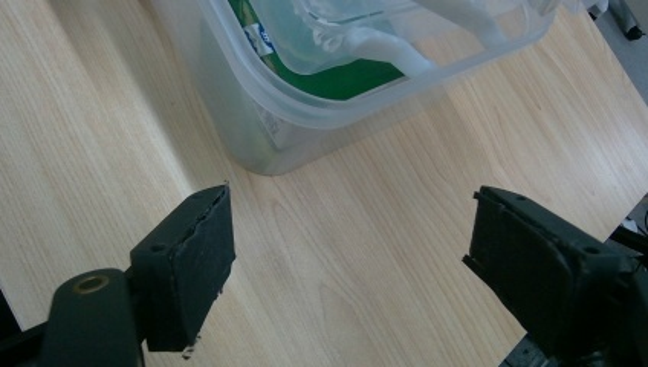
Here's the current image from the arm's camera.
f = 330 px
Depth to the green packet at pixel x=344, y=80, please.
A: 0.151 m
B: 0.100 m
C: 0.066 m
A
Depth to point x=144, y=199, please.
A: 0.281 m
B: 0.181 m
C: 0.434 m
B
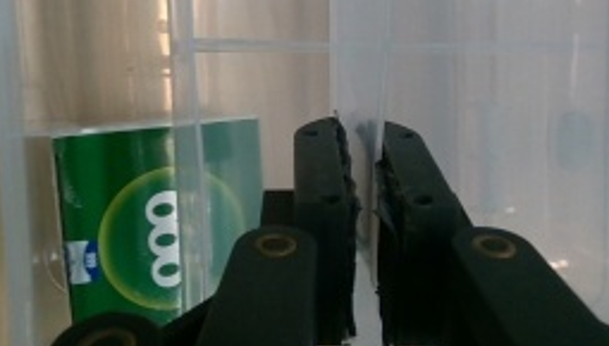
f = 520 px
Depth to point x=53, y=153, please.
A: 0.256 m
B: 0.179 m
B
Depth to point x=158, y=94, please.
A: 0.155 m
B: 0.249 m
B
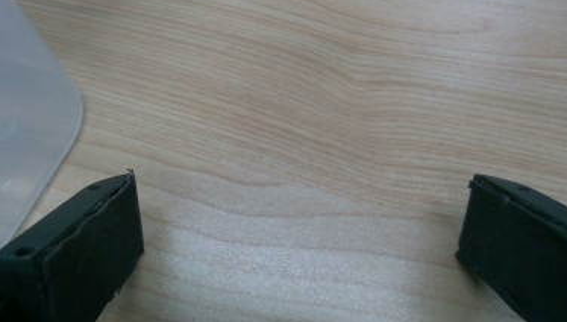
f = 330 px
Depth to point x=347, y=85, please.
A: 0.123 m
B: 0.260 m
A
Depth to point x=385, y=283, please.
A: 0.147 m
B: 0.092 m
B
